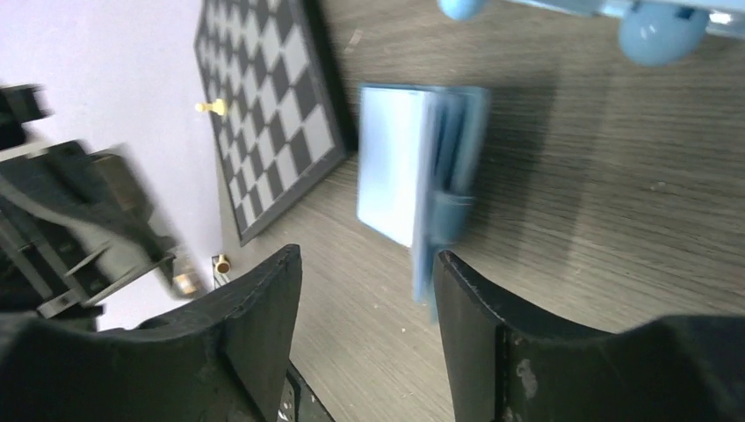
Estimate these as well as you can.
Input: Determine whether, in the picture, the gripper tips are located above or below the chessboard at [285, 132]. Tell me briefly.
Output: In the picture, the gripper tips are below the chessboard at [285, 132].
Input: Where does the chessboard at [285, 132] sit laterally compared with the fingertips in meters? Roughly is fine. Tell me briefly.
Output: 0.08 meters left, roughly.
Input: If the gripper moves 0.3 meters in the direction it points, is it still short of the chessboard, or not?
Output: no
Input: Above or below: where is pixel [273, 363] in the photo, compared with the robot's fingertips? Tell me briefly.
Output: Pixel [273, 363] appears below the robot's fingertips in the photo.
